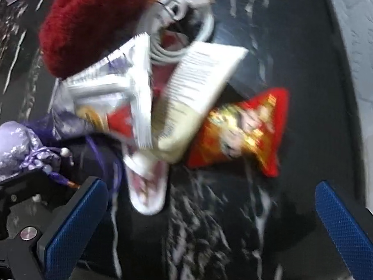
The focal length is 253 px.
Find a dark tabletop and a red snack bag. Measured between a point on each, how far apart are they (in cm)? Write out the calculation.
Dark tabletop: pixel (250, 21), depth ~ 21.6 cm
Red snack bag: pixel (246, 132), depth ~ 14.4 cm
Offset across the image ~ 9.1 cm
Depth offset = 21.6 - 14.4 = 7.2 cm
Straight-line distance = sqrt(offset across the image**2 + depth offset**2) = sqrt(9.1**2 + 7.2**2) = 11.6 cm
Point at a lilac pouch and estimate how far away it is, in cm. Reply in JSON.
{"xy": [12, 148], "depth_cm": 15.1}
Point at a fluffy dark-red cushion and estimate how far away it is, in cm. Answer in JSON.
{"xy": [93, 9], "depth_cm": 13.5}
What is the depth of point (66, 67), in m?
0.15
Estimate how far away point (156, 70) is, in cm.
18.5
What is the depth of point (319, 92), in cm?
18.6
